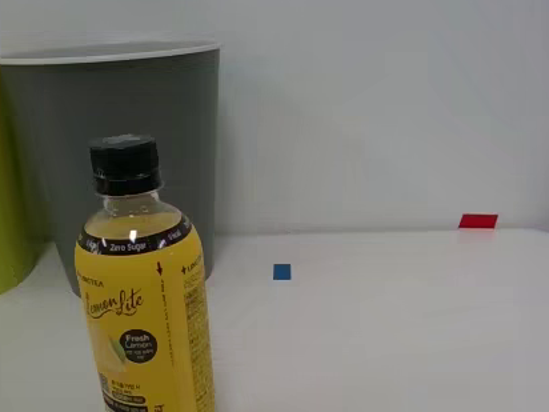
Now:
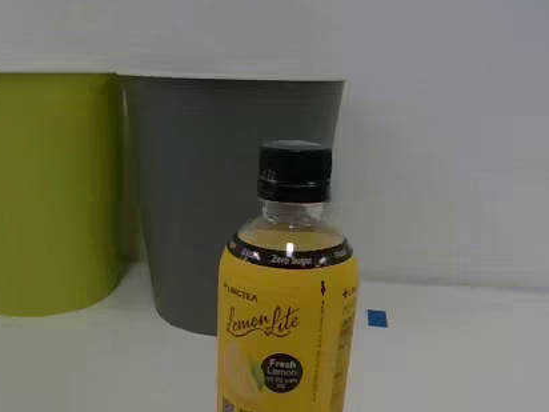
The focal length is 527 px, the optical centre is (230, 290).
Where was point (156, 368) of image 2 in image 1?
[69, 345]
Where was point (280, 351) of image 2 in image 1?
[133, 327]
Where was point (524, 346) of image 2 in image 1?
[413, 282]
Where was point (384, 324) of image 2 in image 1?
[288, 277]
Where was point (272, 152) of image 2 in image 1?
[99, 152]
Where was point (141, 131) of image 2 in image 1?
[23, 118]
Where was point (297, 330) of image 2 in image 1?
[143, 307]
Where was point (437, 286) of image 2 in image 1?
[341, 233]
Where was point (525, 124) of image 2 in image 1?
[404, 72]
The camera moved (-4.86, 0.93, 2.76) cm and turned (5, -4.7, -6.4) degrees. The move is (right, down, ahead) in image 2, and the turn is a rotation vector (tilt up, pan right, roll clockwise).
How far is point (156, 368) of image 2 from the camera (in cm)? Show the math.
In image 1: (69, 345)
Lens distortion: small
With the camera's turn undone = (69, 345) rotated by (-5, 4.7, 6.4) degrees = (106, 374)
Disparity in x = 106 - 156 = -50 px
Pixels from centre = 106 - 230 = -124 px
Depth = (focal length * move right - pixels from centre * move ahead) / disparity = (527 * (-4.86) - (-124) * 2.76) / (-50) = (-2561.22 - (-342.24)) / (-50) = -2218.98 / (-50) = 44.4 cm
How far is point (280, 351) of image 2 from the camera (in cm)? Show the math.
In image 1: (133, 327)
Lens distortion: small
With the camera's turn undone = (133, 327) rotated by (-5, 4.7, 6.4) degrees = (170, 364)
Disparity in x = 170 - 280 = -110 px
Pixels from centre = 170 - 230 = -60 px
Depth = (focal length * move right - pixels from centre * move ahead) / disparity = (527 * (-4.86) - (-60) * 2.76) / (-110) = (-2561.22 - (-165.6)) / (-110) = -2395.62 / (-110) = 21.8 cm
